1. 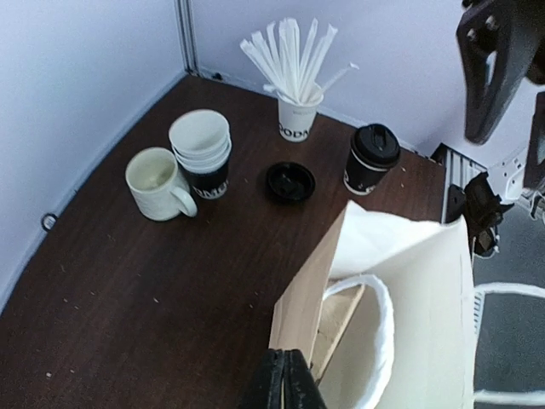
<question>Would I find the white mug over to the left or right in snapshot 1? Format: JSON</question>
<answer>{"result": "left"}</answer>
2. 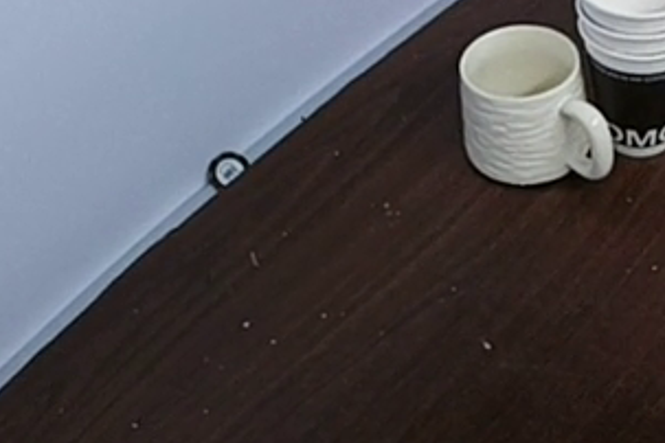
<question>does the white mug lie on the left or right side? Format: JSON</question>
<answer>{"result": "right"}</answer>
